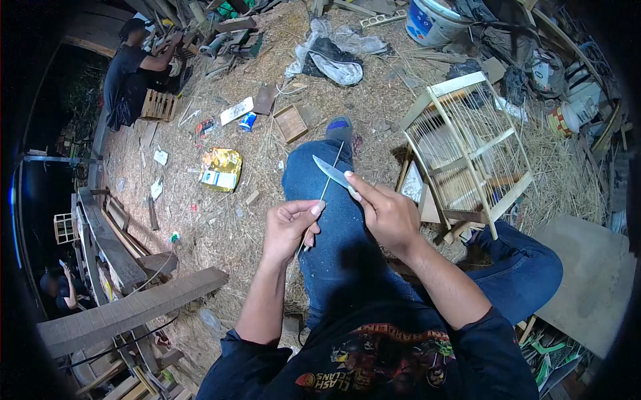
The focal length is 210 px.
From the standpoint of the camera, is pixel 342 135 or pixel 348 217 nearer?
pixel 348 217

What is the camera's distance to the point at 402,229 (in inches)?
11.92

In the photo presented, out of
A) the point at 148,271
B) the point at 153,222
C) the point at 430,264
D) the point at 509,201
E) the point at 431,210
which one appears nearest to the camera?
the point at 430,264

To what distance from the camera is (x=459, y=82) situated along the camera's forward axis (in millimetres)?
321

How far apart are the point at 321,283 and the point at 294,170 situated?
0.768ft

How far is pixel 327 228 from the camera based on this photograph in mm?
363

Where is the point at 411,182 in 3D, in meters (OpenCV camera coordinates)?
(0.259, -0.073, 0.602)

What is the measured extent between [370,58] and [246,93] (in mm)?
656

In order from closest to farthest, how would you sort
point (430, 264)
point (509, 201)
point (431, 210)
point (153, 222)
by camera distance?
point (430, 264)
point (509, 201)
point (431, 210)
point (153, 222)

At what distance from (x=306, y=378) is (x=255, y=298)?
0.175 metres

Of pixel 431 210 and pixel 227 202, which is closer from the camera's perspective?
pixel 431 210

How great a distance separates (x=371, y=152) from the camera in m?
0.830

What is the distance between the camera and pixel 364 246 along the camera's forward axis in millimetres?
403

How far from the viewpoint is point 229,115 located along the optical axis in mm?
953

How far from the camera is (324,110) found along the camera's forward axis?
85.3cm

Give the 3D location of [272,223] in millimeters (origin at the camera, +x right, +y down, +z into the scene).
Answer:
(-90, 28, 324)

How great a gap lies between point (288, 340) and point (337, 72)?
134.6 centimetres

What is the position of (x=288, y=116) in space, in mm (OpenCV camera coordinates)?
(-184, -413, 875)

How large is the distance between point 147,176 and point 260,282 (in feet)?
5.208

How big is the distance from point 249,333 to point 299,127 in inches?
32.07

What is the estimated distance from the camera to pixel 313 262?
39.3 centimetres

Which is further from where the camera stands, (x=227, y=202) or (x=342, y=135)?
(x=227, y=202)

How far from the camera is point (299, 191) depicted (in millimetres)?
358
